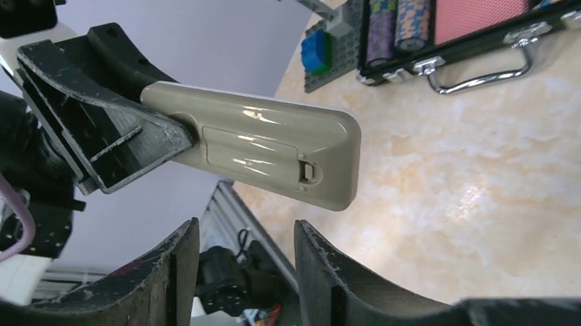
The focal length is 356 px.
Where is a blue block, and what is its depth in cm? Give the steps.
Position in the image: (317, 52)
Endpoints: (312, 33), (317, 69)
Apparent size = √((317 − 312)² + (69 − 33)²) = 36 px
Actual size ≈ 5.9 cm
Distance from the camera = focal length × actual size / apparent size = 356 × 5.9 / 36 = 58.3 cm
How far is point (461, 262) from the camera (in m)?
0.364
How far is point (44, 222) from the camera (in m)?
0.312
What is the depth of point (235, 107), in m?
0.167
